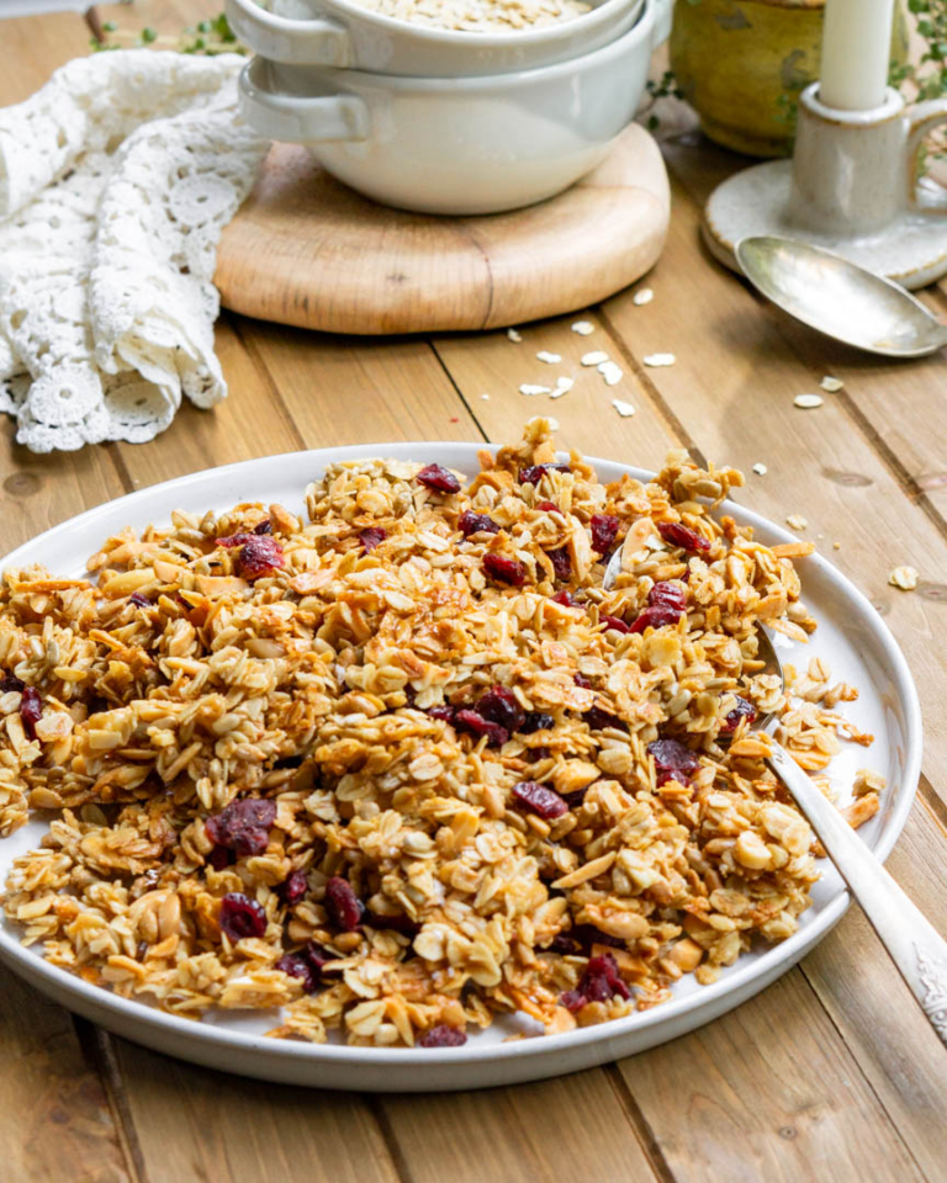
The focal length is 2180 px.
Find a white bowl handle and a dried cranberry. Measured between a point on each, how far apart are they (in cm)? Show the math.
White bowl handle: pixel (300, 112), depth: about 71.9 cm
Dried cranberry: pixel (243, 826), depth: about 53.0 cm
Gap across the image: about 21.5 cm
Depth gap = 71.9 - 53.0 = 18.9 cm
Distance = sqrt(gap across the image^2 + depth gap^2) = sqrt(21.5^2 + 18.9^2) = 28.6 cm
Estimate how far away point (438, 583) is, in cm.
57.5
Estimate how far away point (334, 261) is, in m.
0.733
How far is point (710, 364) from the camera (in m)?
0.732
